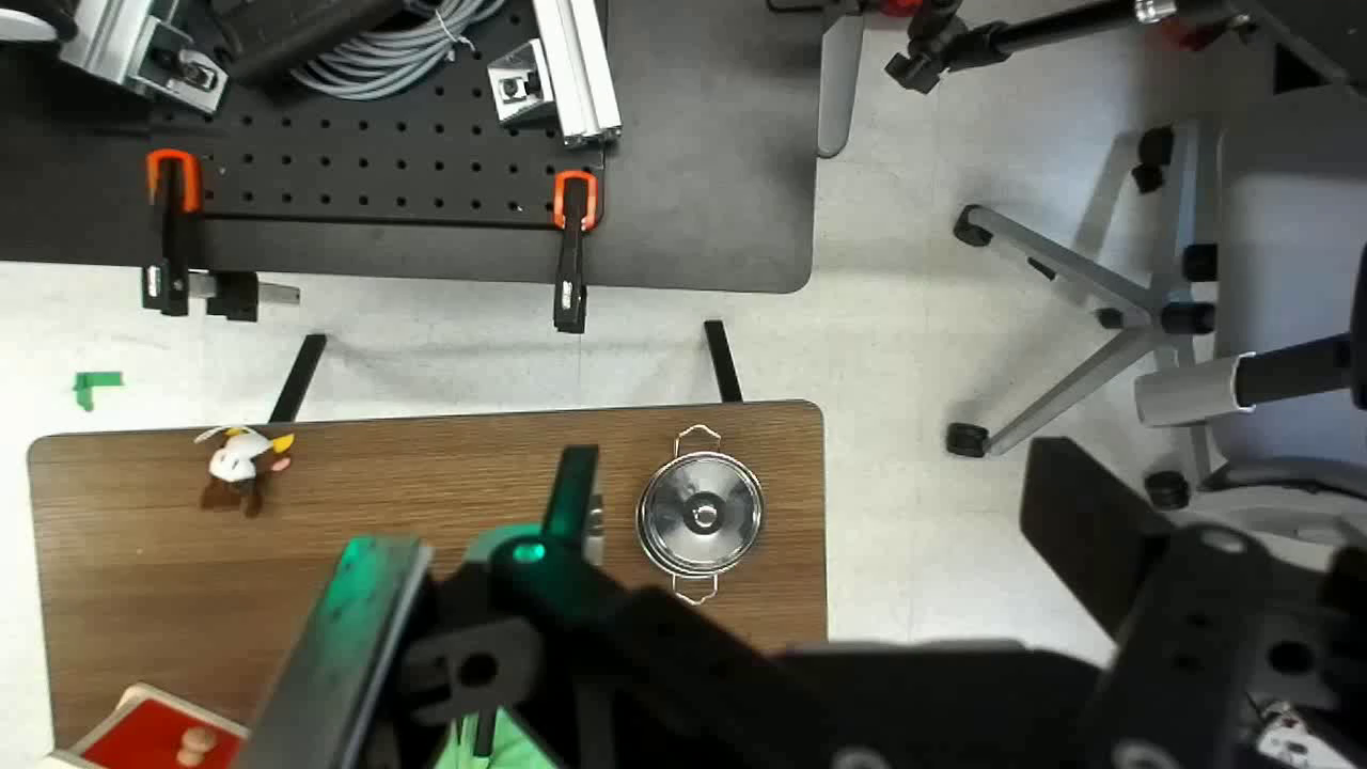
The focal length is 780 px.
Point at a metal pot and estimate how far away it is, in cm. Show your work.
Pixel: (700, 511)
Edge pixels: (657, 566), (737, 460)
Size in the image = sqrt((737 - 657)**2 + (566 - 460)**2) = 133 px
Physical size ~ 10.3 cm
Depth = focal length * physical size / size in the image = 780 * 10.3 / 133 = 60.4 cm
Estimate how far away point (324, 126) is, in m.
0.548
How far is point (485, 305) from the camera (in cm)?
128.9
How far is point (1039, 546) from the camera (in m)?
0.160
